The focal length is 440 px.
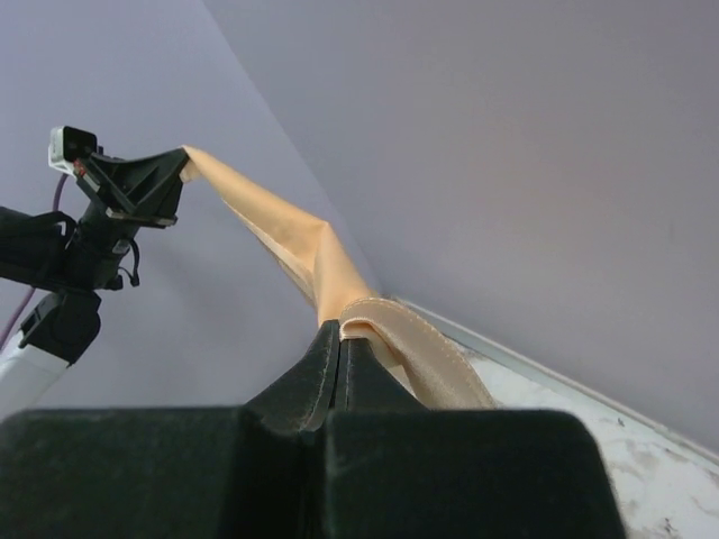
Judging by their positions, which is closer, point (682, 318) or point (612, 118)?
point (612, 118)

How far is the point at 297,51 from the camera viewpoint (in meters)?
0.635

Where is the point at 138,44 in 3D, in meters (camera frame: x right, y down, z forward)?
(-0.361, -0.367, 0.703)

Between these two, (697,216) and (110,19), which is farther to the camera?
(110,19)

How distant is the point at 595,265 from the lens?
0.472 metres

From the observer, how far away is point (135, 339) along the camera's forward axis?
797 mm

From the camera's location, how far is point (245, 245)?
2.845ft

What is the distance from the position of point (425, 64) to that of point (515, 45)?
0.381ft

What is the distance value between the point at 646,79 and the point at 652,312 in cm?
25.1

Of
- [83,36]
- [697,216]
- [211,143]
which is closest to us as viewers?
[697,216]

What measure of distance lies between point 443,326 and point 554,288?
1.169 ft

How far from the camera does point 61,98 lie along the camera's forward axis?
26.21 inches

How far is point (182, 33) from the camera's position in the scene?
73.3 centimetres

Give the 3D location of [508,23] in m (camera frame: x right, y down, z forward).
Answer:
(0.122, -0.208, 0.364)

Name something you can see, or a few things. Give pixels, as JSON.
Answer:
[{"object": "napkin", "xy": [294, 241]}]

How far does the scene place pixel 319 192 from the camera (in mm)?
934

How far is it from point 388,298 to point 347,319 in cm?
92.9

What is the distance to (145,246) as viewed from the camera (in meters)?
0.770
